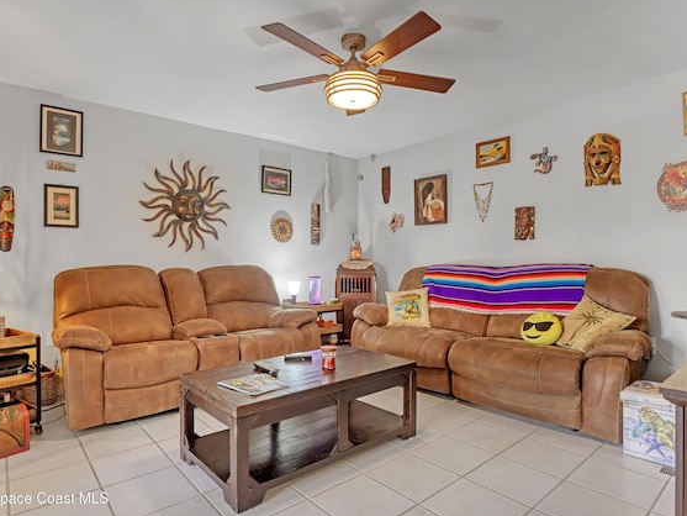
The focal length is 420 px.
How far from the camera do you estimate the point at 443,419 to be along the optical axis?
2954 millimetres

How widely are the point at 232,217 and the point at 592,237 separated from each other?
339 centimetres

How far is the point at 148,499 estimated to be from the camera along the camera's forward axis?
1945 mm

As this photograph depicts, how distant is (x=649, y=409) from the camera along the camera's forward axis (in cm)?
237

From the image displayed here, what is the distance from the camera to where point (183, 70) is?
297 cm

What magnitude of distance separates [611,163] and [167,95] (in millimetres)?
3650

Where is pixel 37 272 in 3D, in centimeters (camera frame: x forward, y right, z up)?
(332, -245, -11)

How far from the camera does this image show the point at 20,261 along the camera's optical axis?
3.24m

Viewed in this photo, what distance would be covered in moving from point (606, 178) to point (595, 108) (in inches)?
23.6

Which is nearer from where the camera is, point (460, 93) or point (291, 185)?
point (460, 93)

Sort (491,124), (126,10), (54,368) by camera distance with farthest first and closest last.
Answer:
1. (491,124)
2. (54,368)
3. (126,10)

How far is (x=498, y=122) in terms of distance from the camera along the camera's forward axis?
4.16 metres

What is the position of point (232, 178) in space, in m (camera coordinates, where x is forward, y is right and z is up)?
(4.44, -1.18, 0.84)

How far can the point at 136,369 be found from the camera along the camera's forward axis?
281 cm

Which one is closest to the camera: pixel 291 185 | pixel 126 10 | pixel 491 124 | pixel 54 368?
pixel 126 10

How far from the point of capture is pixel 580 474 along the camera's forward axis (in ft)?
7.26

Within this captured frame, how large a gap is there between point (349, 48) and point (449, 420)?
252 cm

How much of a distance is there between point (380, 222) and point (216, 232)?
6.84 ft

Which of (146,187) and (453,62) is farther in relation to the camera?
(146,187)

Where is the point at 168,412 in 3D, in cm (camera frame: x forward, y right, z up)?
(307, -129, -114)

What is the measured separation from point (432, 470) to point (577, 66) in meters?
2.81

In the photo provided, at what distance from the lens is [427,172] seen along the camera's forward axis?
4.84 m
